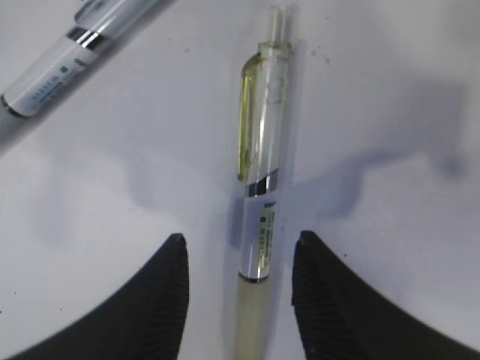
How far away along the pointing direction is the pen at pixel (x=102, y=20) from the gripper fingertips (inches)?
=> 1.1 in
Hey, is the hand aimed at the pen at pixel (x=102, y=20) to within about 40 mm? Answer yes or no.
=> No
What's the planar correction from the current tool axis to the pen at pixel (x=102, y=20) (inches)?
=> 1.7 in left and 2.6 in up
